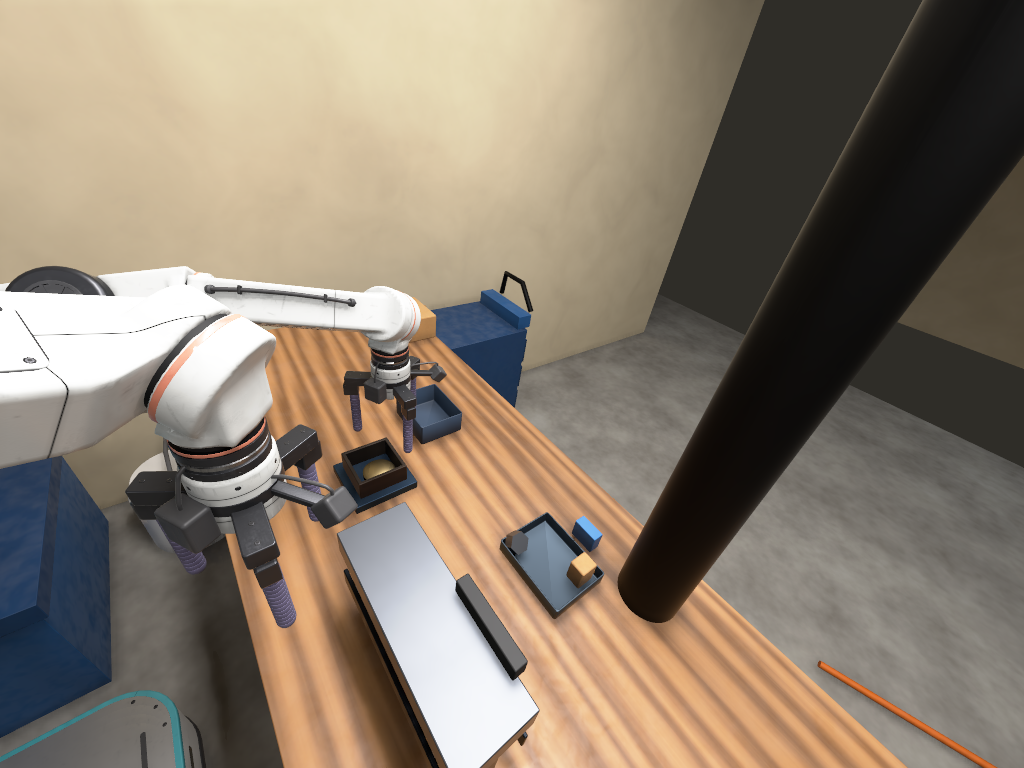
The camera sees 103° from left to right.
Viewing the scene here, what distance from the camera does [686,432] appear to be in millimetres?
2619

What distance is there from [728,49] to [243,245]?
2.953 meters

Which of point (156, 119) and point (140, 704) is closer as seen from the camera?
point (140, 704)

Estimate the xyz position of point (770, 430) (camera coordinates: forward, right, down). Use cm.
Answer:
(48.2, 30.8, 5.5)

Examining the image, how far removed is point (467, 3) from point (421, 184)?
64.9 centimetres

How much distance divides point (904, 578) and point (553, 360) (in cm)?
223.6

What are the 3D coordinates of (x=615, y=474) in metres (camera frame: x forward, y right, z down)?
(2.228, 0.568, 0.497)

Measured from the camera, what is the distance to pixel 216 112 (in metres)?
1.259

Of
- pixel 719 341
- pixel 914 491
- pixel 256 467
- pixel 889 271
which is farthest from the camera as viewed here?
pixel 719 341

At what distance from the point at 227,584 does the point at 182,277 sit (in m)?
1.435

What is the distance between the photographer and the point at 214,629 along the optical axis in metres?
1.379

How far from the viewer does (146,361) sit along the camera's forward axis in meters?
0.225

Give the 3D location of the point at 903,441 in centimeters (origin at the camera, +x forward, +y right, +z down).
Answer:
(287.4, 277.4, 40.7)

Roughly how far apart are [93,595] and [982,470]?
15.475 ft

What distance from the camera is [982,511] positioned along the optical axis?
2389 millimetres

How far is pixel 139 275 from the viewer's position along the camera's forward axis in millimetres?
534

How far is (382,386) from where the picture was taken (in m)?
0.689

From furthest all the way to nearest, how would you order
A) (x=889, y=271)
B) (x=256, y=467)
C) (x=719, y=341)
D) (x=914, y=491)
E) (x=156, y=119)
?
(x=719, y=341), (x=914, y=491), (x=156, y=119), (x=889, y=271), (x=256, y=467)

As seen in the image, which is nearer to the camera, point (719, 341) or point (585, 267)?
point (585, 267)

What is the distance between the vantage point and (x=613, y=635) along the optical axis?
0.723 m

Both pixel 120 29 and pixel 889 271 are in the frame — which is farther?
pixel 120 29

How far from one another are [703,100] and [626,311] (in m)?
1.466

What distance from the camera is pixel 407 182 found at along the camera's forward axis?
172.7 centimetres
